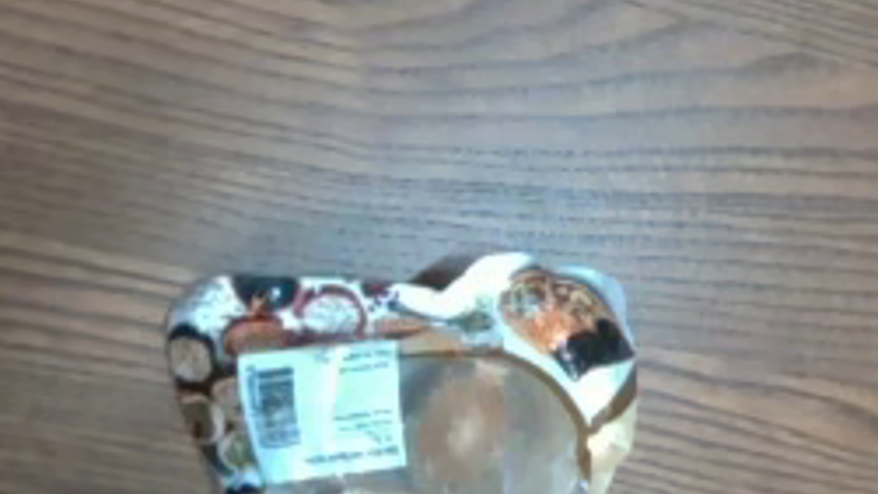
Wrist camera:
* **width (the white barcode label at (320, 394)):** 4.7 centimeters
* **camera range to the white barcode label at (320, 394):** 34.1 centimeters
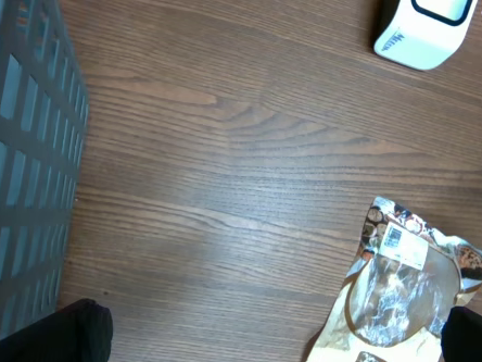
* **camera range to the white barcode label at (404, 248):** 42.7 centimeters
